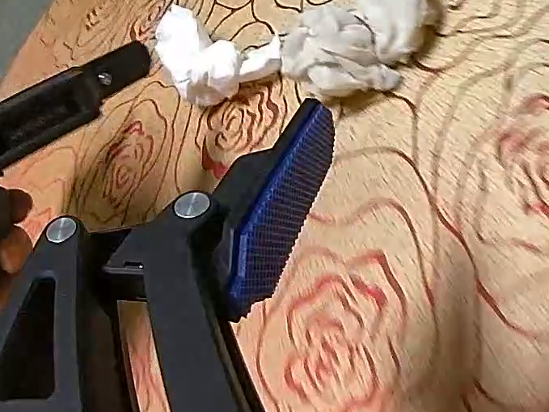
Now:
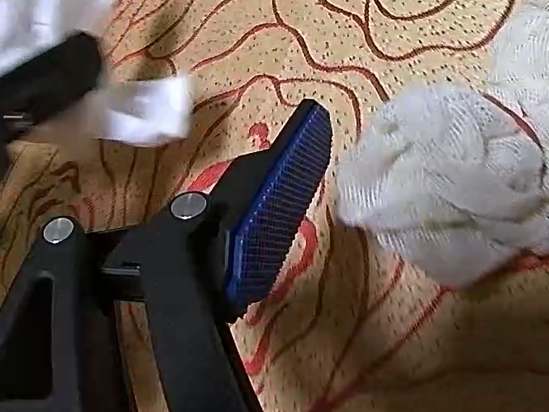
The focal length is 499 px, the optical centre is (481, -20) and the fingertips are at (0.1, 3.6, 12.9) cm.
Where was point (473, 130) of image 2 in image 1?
[334, 20]
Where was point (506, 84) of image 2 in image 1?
[359, 9]
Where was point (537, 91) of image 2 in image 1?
[373, 10]
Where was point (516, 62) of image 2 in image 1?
out of view
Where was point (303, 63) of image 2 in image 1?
[270, 35]
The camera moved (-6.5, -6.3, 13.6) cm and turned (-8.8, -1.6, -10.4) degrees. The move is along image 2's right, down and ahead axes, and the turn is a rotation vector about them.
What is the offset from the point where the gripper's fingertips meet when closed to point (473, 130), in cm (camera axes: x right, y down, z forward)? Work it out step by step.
In image 1: (334, 20)
Lens distortion: small
With the camera's turn undone = (334, 20) rotated by (8.8, 1.6, 10.4) degrees = (351, -82)
Parallax in y = -82 - 130 = -212 px
Pixels from centre = -82 - (-20) = -62 px
Depth = (focal length * move down - pixels from centre * move ahead) / parallax = (499 * (-6.3) - (-62) * 13.6) / (-212) = (-3143.7 - (-843.2)) / (-212) = -2300.5 / (-212) = 10.9 cm
Right of the camera = (x - centre x) * depth / focal length = (473 - 481) * 10.9 / 499 = -0.2 cm
Down from the camera = (y - centre y) * depth / focal length = (130 - (-20)) * 10.9 / 499 = 3.3 cm
From the fingertips = (right, down, depth) - fingertips = (-0.2, 3.3, 10.9) - (0.1, 3.6, 12.9) = (-0.3, -0.3, -2.0) cm
Between the fingers? yes
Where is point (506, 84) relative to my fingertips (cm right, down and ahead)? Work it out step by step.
In image 1: (359, 9)
Lens distortion: small
With the camera's turn undone = (359, 9) rotated by (8.8, 1.6, 10.4) degrees = (377, -89)
Parallax in y = -89 - 84 = -173 px
Pixels from centre = -89 - (-20) = -69 px
Depth = (focal length * move down - pixels from centre * move ahead) / parallax = (499 * (-6.3) - (-69) * 13.6) / (-173) = (-3143.7 - (-938.4)) / (-173) = -2205.3 / (-173) = 12.7 cm
Right of the camera = (x - centre x) * depth / focal length = (506 - 481) * 12.7 / 499 = 0.6 cm
Down from the camera = (y - centre y) * depth / focal length = (84 - (-20)) * 12.7 / 499 = 2.6 cm
From the fingertips = (right, down, depth) - fingertips = (0.6, 2.6, 12.7) - (0.1, 3.6, 12.9) = (0.5, -1.0, -0.2) cm
Between the fingers? yes
